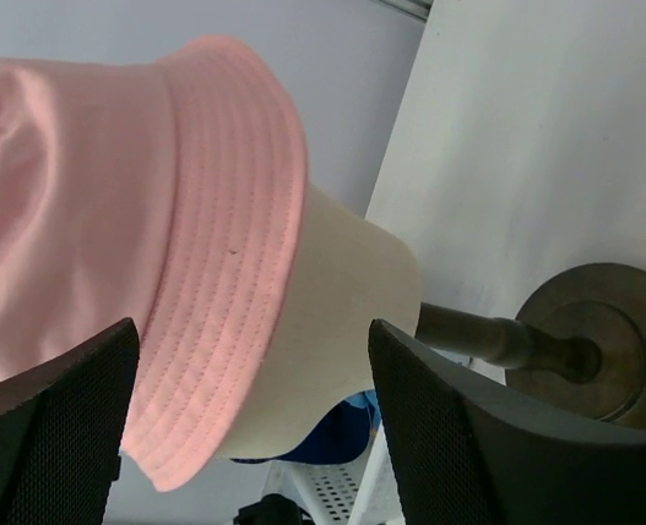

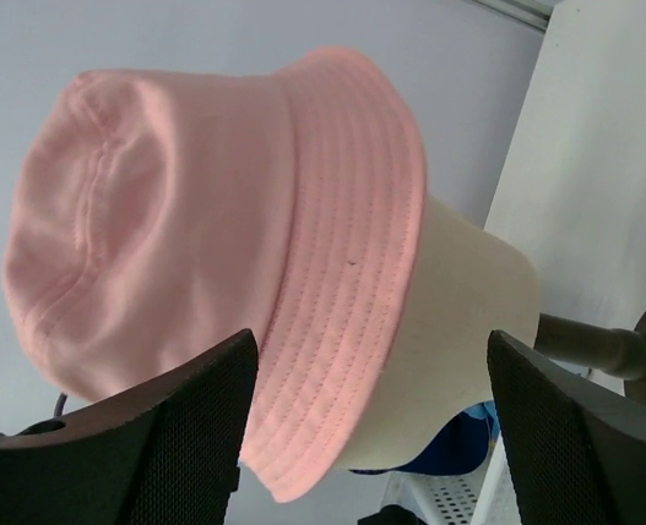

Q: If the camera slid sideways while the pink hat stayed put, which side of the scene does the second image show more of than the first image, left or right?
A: left
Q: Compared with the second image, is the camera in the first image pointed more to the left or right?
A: right
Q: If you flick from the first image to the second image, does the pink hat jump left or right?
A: right
